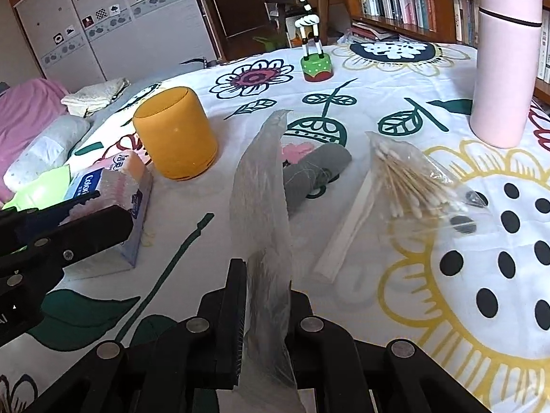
To stack the yellow cup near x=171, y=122 on top of the tall pink flask, which way across the picture must the yellow cup be moved, right or left?
A. left
B. right
B
Which side of the yellow cup, right or left from the camera's view, can a gripper come in from sideways with no risk of bumping the tall pink flask?
A. right
B. left
B
